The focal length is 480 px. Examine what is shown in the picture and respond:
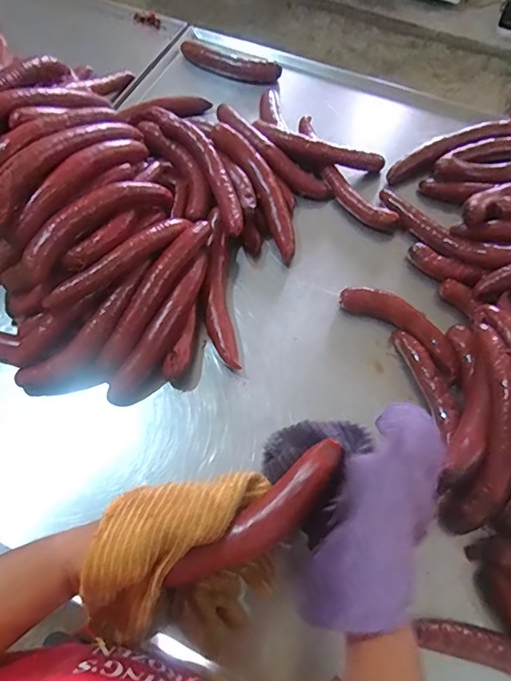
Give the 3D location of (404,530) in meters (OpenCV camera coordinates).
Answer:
(0.118, 0.151, 0.382)

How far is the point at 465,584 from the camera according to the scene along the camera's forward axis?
0.616 m

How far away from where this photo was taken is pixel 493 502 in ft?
1.954

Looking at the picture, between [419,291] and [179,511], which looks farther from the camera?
[419,291]

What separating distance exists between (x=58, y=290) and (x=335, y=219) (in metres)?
0.499

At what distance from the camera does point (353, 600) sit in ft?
1.183

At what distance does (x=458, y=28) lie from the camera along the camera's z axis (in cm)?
224.7

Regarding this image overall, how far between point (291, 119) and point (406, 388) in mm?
697

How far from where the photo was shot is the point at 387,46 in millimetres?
2319

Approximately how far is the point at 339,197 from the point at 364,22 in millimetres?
2042

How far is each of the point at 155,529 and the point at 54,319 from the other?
1.342ft

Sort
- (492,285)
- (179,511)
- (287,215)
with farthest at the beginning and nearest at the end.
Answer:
(287,215)
(492,285)
(179,511)

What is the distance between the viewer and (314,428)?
17.63 inches

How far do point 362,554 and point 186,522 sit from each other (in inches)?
5.45

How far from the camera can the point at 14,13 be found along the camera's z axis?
46.11 inches

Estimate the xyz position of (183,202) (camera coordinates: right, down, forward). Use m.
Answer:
(-0.124, -0.236, 0.822)

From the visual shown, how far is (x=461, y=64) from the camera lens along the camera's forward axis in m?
2.213

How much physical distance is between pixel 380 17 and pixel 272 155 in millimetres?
2014

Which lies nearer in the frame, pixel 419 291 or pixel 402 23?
pixel 419 291

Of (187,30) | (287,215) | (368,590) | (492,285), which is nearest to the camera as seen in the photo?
(368,590)

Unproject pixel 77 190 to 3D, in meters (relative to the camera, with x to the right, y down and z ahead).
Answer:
(-0.250, -0.211, 0.675)

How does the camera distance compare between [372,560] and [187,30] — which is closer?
[372,560]

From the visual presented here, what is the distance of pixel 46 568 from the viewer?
0.390 m
